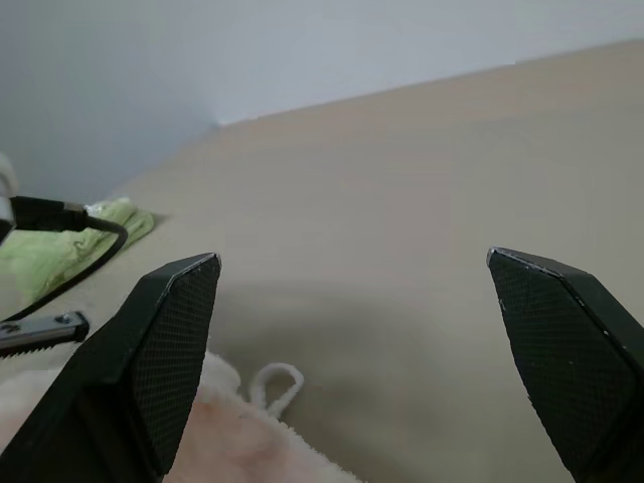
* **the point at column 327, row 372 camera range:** 21.3 cm.
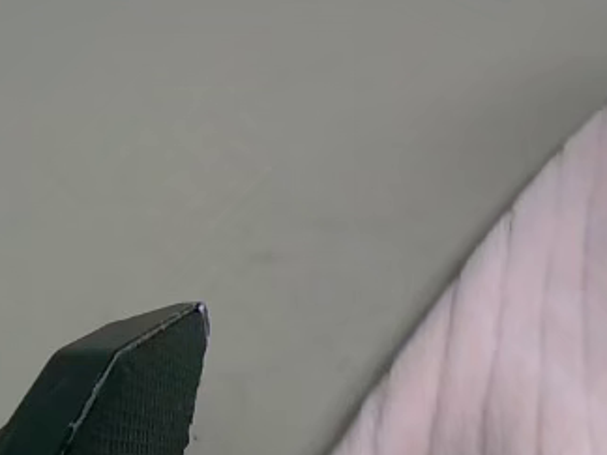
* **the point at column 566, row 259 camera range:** 21.6 cm.
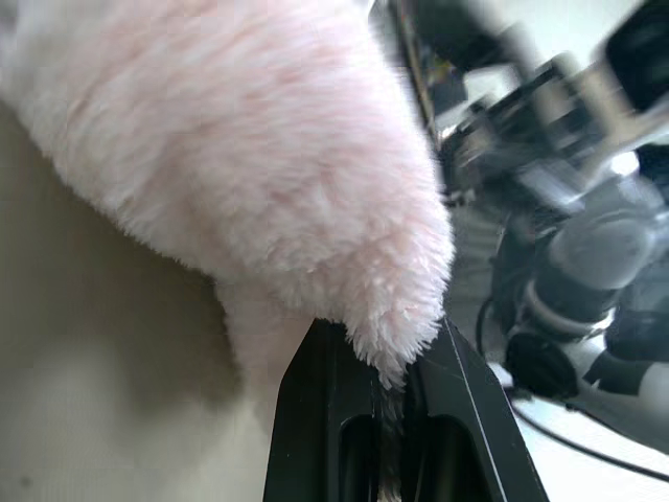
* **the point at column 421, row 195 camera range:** 6.3 cm.
